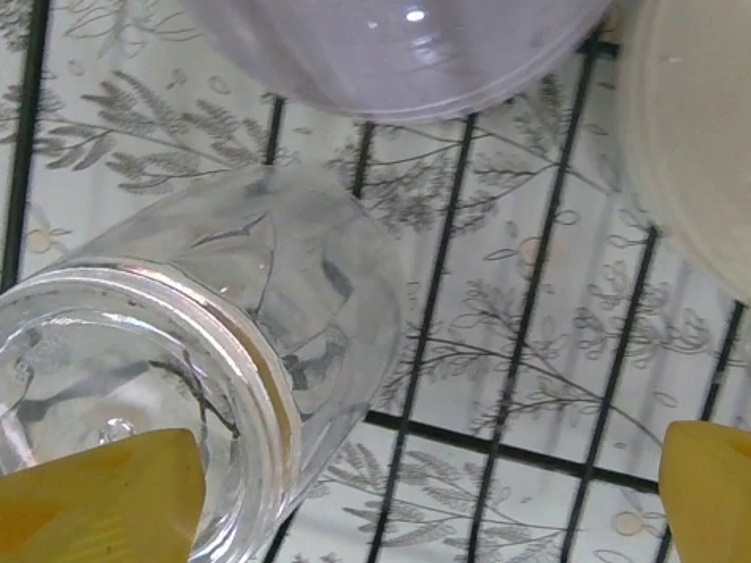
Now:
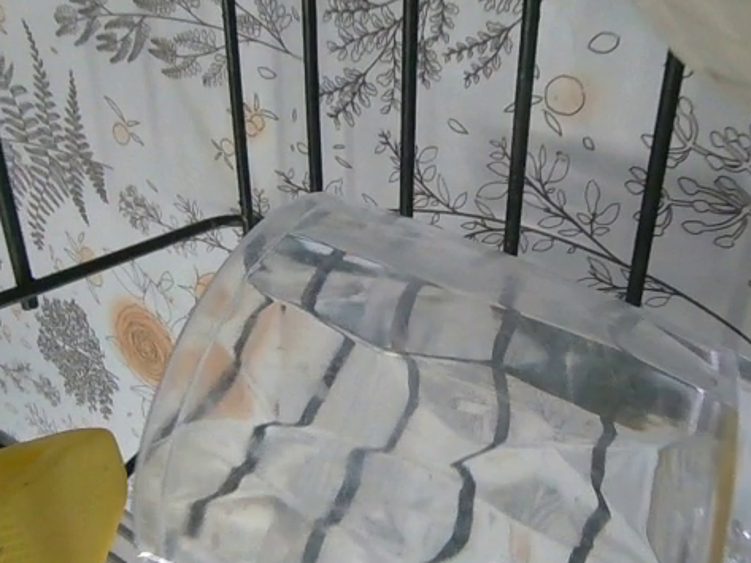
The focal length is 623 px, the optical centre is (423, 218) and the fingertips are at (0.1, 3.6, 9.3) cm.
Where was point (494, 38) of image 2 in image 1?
[483, 203]
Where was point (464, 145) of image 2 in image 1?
[445, 283]
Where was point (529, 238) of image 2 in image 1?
[492, 361]
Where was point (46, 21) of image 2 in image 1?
out of view
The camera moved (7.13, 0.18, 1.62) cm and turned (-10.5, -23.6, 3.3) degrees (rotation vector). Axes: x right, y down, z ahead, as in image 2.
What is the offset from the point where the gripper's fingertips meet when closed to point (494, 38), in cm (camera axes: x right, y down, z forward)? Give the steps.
Same point in image 1: (483, 203)
Lens distortion: small
With the camera's turn undone = (483, 203) rotated by (10.5, 23.6, -3.3) degrees = (771, 62)
Parallax in x = 771 - 494 = 277 px
Pixels from centre = 771 - 423 = 348 px
Depth = (focal length * move right - pixels from centre * move ahead) / parallax = (623 * 7.13 - 348 * 1.62) / 277 = (4441.99 - 563.76) / 277 = 3878.23 / 277 = 14.0 cm
Right of the camera = (x - centre x) * depth / focal length = (494 - 423) * 14.0 / 623 = 1.6 cm
Down from the camera = (y - centre y) * depth / focal length = (38 - 218) * 14.0 / 623 = -4.0 cm
From the fingertips = (right, down, depth) - fingertips = (1.6, -4.0, 14.0) - (0.1, 3.6, 9.3) = (1.5, -7.6, 4.7) cm
Is that point where the fingertips would close? no
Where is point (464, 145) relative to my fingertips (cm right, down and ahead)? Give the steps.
Same point in image 1: (445, 283)
Lens distortion: small
With the camera's turn undone = (445, 283) rotated by (10.5, 23.6, -3.3) degrees = (723, 158)
Parallax in x = 723 - 464 = 259 px
Pixels from centre = 723 - 423 = 300 px
Depth = (focal length * move right - pixels from centre * move ahead) / parallax = (623 * 7.13 - 300 * 1.62) / 259 = (4441.99 - 486) / 259 = 3955.99 / 259 = 15.3 cm
Right of the camera = (x - centre x) * depth / focal length = (464 - 423) * 15.3 / 623 = 1.0 cm
Down from the camera = (y - centre y) * depth / focal length = (145 - 218) * 15.3 / 623 = -1.8 cm
From the fingertips = (right, down, depth) - fingertips = (1.0, -1.8, 15.3) - (0.1, 3.6, 9.3) = (0.9, -5.4, 6.0) cm
Is that point where the fingertips would close? no
